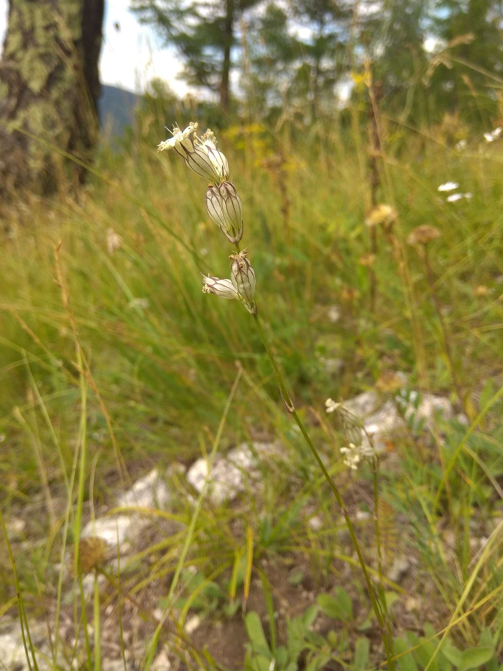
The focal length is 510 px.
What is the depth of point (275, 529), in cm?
37.9
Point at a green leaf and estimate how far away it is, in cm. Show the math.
Pixel: (255, 632)
Opposite edges: (249, 612), (270, 653)
Size in the image = sqrt((270 - 249)^2 + (653 - 612)^2) = 46 px
True size: about 2.9 cm
Distance from the camera = focal length * true size / size in the image = 510 * 2.9 / 46 = 32.2 cm
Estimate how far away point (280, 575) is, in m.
0.373
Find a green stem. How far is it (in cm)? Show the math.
Pixel: (336, 494)
Opposite edges: (255, 315), (392, 669)
Size in the image = sqrt((392 - 255)^2 + (669 - 315)^2) = 380 px
True size: about 17.3 cm
Distance from the camera = focal length * true size / size in the image = 510 * 17.3 / 380 = 23.2 cm
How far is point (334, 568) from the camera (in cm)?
36.1
